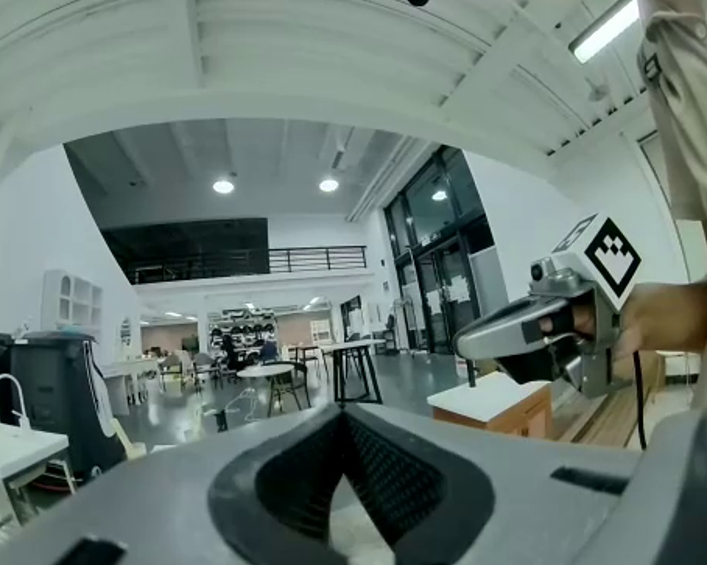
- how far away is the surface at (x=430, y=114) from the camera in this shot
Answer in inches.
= 63.8
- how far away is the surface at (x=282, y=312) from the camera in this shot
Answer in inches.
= 301.9
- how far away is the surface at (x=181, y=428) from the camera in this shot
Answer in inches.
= 77.9
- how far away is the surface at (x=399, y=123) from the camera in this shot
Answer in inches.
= 63.6
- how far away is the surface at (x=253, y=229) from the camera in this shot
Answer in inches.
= 295.5
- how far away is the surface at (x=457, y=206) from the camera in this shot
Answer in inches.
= 187.2
